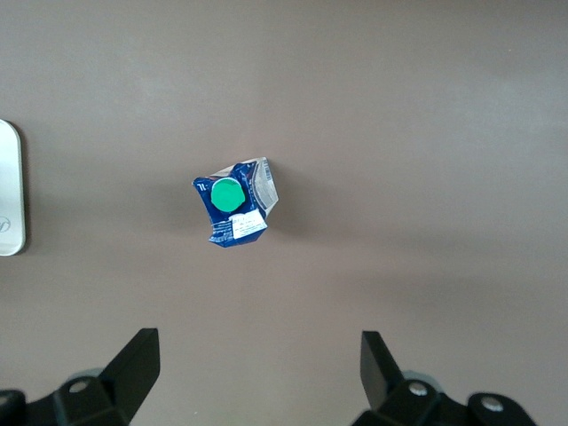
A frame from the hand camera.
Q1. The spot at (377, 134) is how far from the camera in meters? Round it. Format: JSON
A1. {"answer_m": 0.51}

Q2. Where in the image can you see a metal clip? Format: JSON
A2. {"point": null}

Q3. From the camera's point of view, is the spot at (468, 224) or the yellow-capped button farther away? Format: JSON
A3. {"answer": null}

